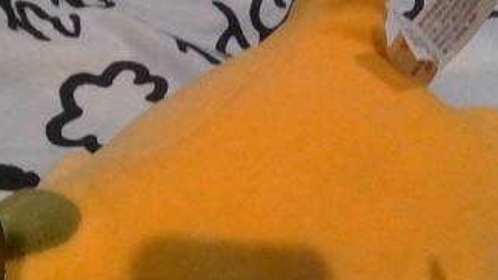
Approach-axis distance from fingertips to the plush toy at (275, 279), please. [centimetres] 2.1 cm more.
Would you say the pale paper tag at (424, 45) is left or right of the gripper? Right.
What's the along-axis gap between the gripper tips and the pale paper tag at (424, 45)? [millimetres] I'd say 104 mm.
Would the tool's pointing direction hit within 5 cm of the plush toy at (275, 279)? yes
